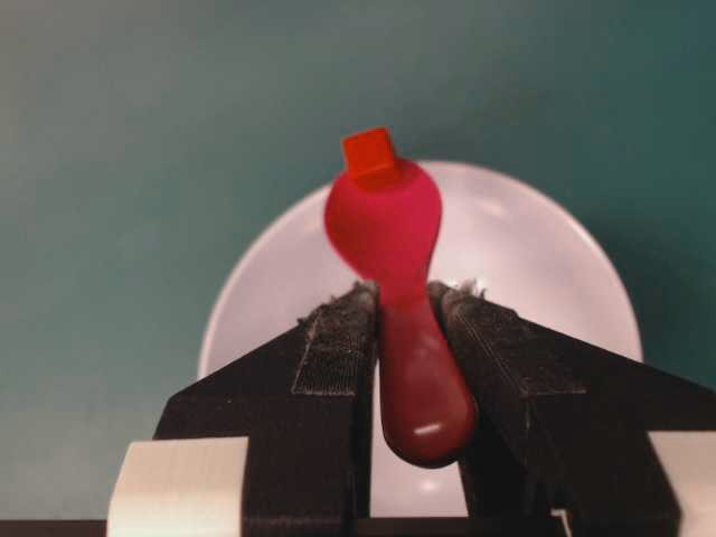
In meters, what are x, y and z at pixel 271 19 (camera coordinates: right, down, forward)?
(-0.049, -0.154, 0.432)

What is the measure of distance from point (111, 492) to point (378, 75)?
0.251m

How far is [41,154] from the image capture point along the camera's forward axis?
1.457 ft

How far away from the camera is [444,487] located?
28.8cm

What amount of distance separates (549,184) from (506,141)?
3.2cm

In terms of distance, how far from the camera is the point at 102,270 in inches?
15.55

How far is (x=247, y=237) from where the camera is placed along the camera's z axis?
14.79 inches

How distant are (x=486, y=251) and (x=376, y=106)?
0.124 metres

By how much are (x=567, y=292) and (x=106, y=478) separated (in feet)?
0.748

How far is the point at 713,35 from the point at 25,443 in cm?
39.1

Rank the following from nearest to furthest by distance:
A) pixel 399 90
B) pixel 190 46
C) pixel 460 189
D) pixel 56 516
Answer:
pixel 460 189
pixel 56 516
pixel 399 90
pixel 190 46

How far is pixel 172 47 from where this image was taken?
1.467 ft

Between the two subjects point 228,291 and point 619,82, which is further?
point 619,82

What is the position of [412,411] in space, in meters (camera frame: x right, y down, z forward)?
(0.010, 0.023, 0.125)

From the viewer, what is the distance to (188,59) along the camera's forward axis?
1.441ft

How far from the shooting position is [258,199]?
1.258 ft

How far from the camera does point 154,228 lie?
0.396 meters

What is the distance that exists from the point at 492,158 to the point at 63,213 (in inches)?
9.67

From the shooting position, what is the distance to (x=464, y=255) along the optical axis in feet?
1.009

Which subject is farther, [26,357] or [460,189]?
[26,357]

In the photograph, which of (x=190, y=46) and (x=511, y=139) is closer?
(x=511, y=139)

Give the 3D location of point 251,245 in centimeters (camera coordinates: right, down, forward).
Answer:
(-5.3, -1.7, 37.3)

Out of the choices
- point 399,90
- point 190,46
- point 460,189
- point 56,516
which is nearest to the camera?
point 460,189
